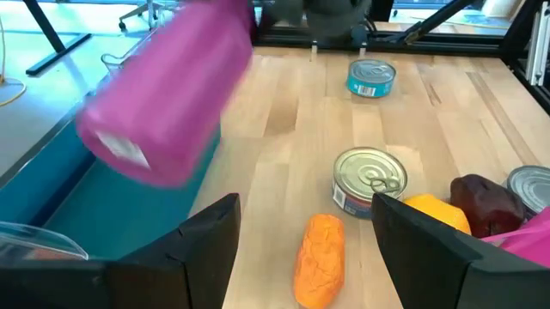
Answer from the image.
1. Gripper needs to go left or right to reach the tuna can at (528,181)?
Aligning the TCP with the tuna can at (528,181) requires a shift to the right.
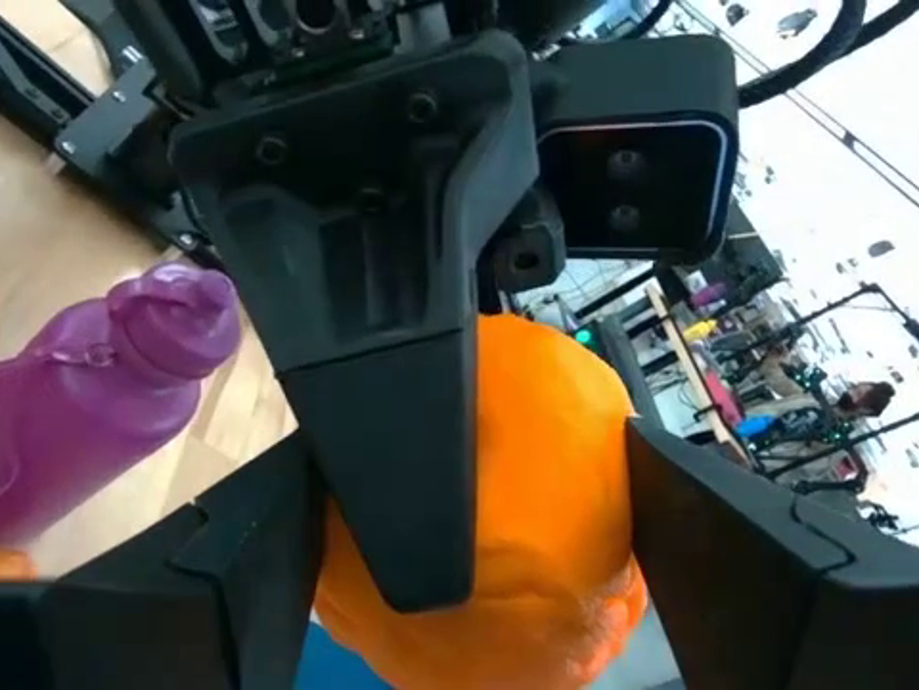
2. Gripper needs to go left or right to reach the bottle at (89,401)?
Aligning the TCP with the bottle at (89,401) requires a shift to the left.
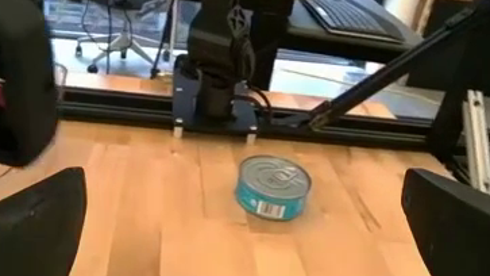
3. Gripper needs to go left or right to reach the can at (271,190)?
Aligning the TCP with the can at (271,190) requires a shift to the right.
